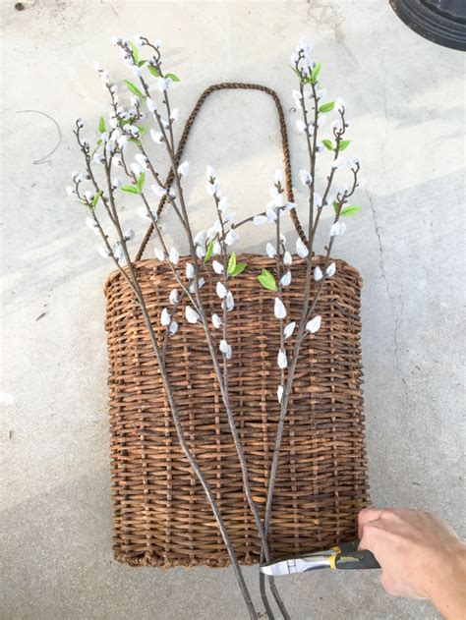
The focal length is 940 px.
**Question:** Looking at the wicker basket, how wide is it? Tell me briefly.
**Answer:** About 25.1 cm.

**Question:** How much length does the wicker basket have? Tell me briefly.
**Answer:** Around 46.6 cm long.

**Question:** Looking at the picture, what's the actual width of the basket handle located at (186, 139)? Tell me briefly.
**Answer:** 20.5 cm

